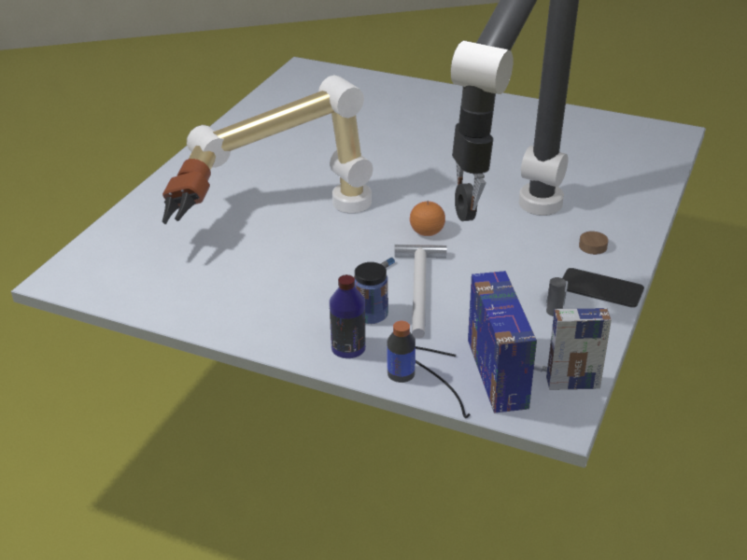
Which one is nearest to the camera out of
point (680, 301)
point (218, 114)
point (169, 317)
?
point (169, 317)

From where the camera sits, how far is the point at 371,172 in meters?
2.265

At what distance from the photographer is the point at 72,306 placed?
2025 millimetres

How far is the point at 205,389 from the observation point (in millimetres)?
2876

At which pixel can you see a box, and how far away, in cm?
[578,348], 175.5 cm

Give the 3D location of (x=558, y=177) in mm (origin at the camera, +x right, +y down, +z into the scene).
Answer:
(409, -226, 2237)

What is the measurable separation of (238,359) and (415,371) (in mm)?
334

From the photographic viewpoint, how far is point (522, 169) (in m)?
2.246

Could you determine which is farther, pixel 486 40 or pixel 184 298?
pixel 184 298

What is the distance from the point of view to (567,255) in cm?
215.3

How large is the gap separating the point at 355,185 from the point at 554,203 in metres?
0.446

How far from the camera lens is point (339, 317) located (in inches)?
72.17

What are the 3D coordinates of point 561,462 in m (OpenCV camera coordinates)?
(0.489, 0.474, 2.635)

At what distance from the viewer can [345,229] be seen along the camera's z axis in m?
2.244

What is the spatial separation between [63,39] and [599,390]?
152.00 inches

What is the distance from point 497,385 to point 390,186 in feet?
2.614

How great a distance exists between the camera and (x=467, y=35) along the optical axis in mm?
4927

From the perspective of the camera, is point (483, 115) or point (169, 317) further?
point (169, 317)
